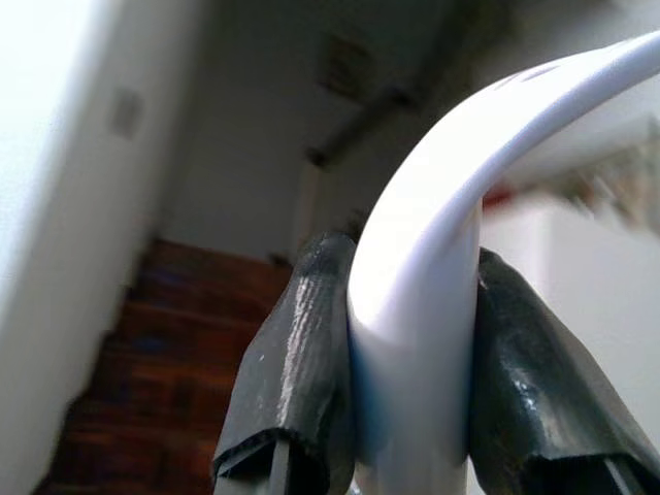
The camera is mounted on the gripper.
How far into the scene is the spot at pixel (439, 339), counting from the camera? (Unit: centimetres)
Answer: Estimated at 6.1 centimetres.
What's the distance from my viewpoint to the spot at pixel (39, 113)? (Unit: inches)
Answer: Roughly 31.5 inches from the viewpoint.
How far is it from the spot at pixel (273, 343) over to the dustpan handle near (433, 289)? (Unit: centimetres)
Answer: Just about 2.4 centimetres.
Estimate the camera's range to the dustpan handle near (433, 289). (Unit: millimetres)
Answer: Somewhere near 59 millimetres.
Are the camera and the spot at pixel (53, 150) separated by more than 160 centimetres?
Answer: no
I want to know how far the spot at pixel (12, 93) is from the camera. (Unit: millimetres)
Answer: 795 millimetres or so.
